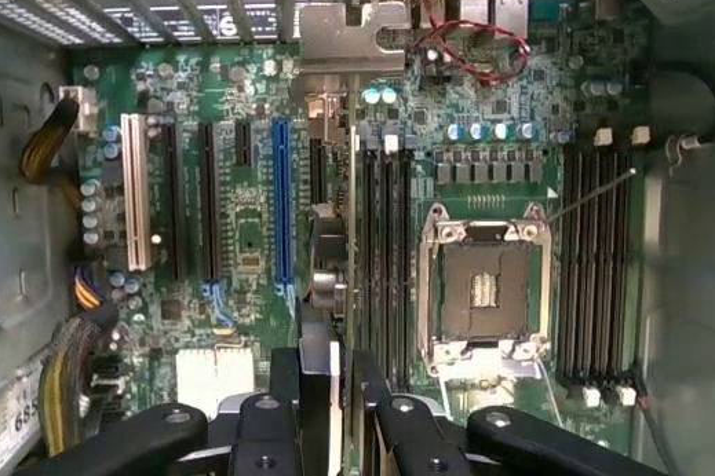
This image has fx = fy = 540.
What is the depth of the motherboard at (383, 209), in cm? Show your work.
True size ≈ 31.8 cm
Endpoints: (81, 191), (639, 226)
Apparent size = √((639 − 81)² + (226 − 191)²) = 559 px
Depth = focal length × true size / apparent size = 540 × 31.8 / 559 = 30.7 cm
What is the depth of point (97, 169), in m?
0.307
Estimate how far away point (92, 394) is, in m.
0.311
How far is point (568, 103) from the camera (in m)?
0.301
